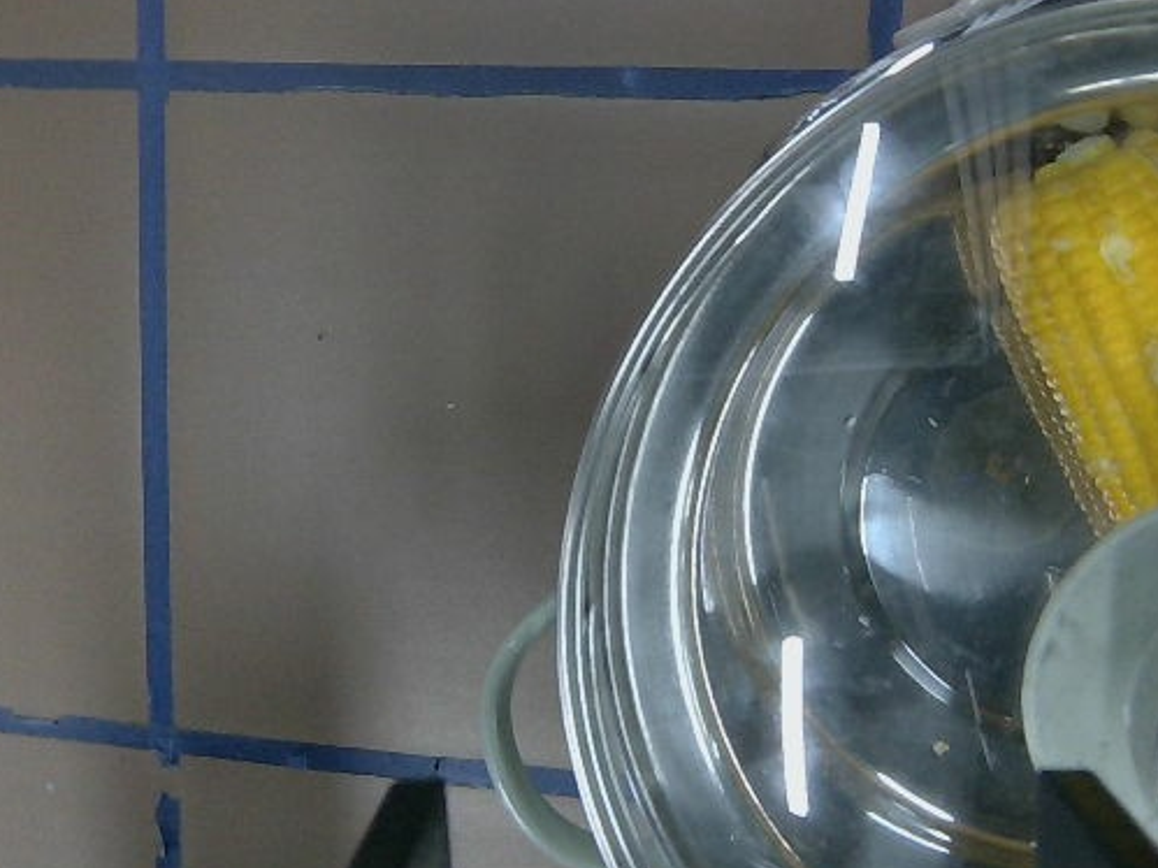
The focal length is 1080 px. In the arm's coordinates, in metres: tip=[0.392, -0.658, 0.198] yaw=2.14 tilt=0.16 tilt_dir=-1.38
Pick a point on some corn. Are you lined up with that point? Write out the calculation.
Corn: pixel (1133, 323)
Where the gripper would land: (777, 593)
Error right in the picture ≈ 0.081 m
Error up in the picture ≈ 0.071 m
Picture right, in the arm's axes = (cos(yaw), sin(yaw)) = (cos(2.14), sin(2.14)) = (-0.539, 0.842)
Picture up, in the arm's axes = (-sin(yaw), cos(yaw)) = (-0.842, -0.539)
Move = error right × picture right + error up × picture up = 0.081 × (-0.539, 0.842) + 0.071 × (-0.842, -0.539) = (-0.103, 0.030) m
Target = tip + move = (0.392, -0.658) + (-0.103, 0.030) = (0.289, -0.628) m
Length of the move = √((-0.103)² + 0.030²) = 0.107 m
Lined up (within 0.02 m)? 0.107 ≥ 0.02, so no
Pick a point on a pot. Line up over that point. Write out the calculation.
Pot: pixel (866, 597)
Where the gripper would land: (777, 593)
Error right in the picture ≈ 0.025 m
Error up in the picture ≈ -0.004 m
Picture right, in the arm's axes = (cos(yaw), sin(yaw)) = (cos(2.14), sin(2.14)) = (-0.539, 0.842)
Picture up, in the arm's axes = (-sin(yaw), cos(yaw)) = (-0.842, -0.539)
Move = error right × picture right + error up × picture up = 0.025 × (-0.539, 0.842) + (-0.004) × (-0.842, -0.539) = (-0.010, 0.023) m
Target = tip + move = (0.392, -0.658) + (-0.010, 0.023) = (0.382, -0.635) m
Length of the move = √((-0.010)² + 0.023²) = 0.025 m
Lined up before moving (within 0.02 m)? 0.025 ≥ 0.02, so no
